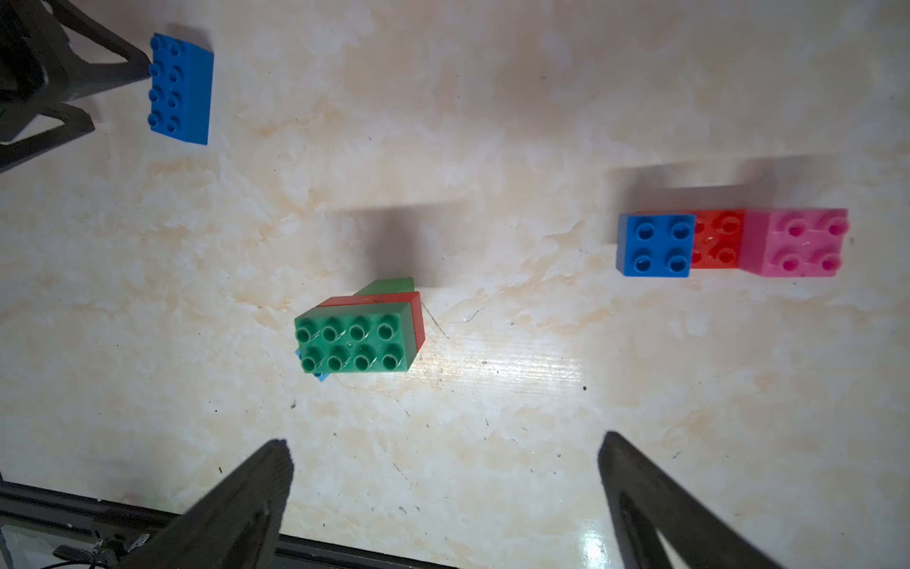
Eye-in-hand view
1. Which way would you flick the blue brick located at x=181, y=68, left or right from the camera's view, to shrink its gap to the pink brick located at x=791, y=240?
right
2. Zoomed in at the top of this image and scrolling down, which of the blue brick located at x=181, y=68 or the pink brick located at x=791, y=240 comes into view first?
the blue brick
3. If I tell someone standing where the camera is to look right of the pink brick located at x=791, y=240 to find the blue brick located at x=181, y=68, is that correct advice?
no
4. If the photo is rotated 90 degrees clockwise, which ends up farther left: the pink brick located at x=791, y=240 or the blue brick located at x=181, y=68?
the pink brick
